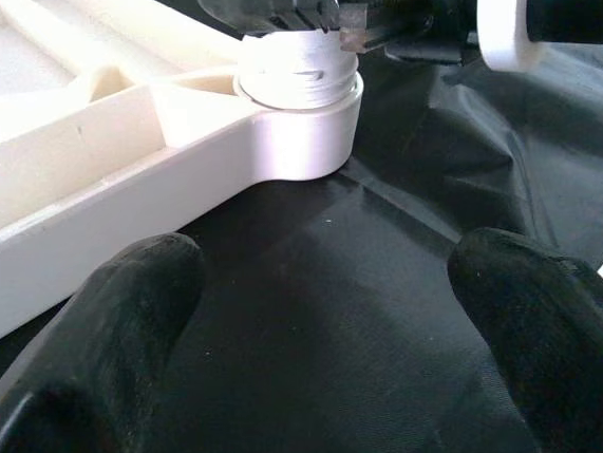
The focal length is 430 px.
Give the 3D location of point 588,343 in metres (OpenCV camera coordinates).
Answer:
(0.041, 0.017, 0.063)

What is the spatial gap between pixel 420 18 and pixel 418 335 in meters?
0.102

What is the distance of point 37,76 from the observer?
0.811ft

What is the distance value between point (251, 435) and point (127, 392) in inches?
3.01

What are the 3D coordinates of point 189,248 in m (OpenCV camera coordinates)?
(-0.024, 0.005, 0.093)

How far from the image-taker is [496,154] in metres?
0.228

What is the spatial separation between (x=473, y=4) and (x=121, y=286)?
11.7cm

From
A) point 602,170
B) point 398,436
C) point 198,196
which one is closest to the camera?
point 398,436

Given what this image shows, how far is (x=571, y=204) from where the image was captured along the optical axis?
20.7 cm

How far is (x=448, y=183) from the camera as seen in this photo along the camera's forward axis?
211 millimetres

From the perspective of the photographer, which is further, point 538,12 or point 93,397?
point 538,12

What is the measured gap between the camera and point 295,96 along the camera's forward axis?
0.563 feet

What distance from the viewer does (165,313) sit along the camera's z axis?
7.7 cm

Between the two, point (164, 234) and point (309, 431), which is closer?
point (164, 234)

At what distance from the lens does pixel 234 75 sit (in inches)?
7.62

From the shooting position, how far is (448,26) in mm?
126

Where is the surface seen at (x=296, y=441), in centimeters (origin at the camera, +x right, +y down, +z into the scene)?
(-0.2, 6.4, 12.9)

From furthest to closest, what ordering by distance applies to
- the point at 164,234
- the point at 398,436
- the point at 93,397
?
the point at 398,436
the point at 164,234
the point at 93,397

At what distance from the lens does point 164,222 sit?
16.3 centimetres

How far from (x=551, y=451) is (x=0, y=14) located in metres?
0.368

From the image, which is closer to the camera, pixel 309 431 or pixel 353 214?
pixel 309 431
